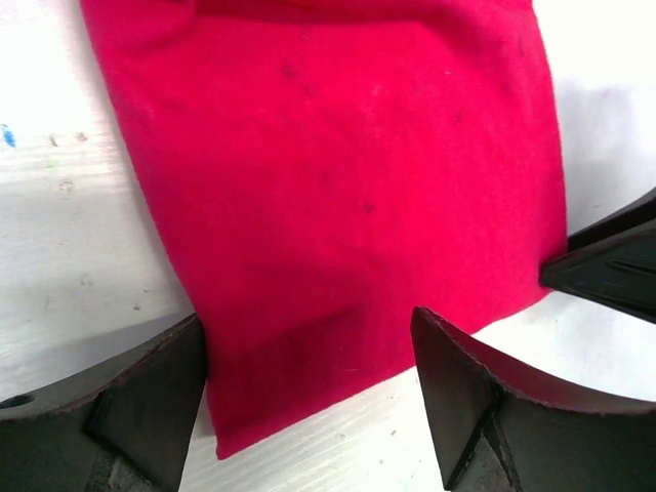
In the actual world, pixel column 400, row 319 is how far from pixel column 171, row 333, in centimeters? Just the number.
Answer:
10.4
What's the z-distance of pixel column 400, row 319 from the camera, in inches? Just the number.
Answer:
7.3
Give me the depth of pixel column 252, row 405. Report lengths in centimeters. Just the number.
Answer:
15.1
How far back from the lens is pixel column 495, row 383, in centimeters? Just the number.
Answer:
8.0
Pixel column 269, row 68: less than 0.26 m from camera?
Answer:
yes
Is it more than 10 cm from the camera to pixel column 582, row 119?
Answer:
yes
